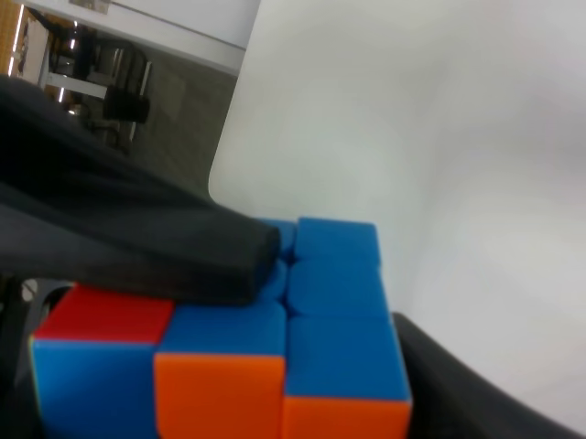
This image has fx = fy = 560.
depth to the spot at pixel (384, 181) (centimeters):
45
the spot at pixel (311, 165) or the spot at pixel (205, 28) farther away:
spot at pixel (205, 28)
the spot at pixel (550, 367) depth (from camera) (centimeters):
30
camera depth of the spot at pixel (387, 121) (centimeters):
46
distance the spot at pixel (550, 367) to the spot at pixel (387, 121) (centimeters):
23
